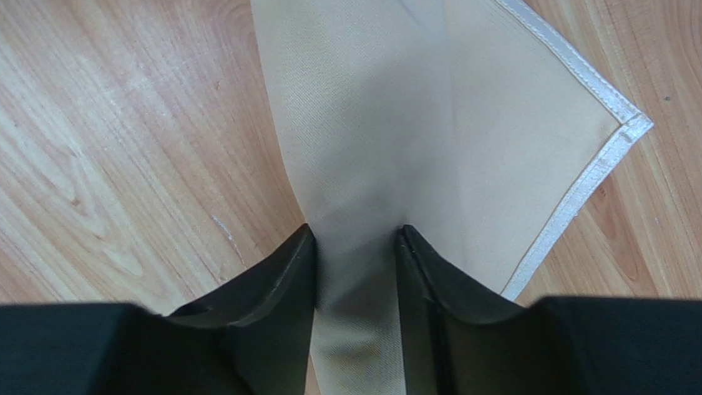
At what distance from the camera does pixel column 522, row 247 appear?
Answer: ~18.1 cm
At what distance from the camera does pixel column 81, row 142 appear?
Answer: ~14.3 cm
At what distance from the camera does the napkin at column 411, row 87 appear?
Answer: ~14.6 cm
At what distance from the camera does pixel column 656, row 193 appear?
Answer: ~18.7 cm
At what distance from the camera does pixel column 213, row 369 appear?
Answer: ~5.3 cm
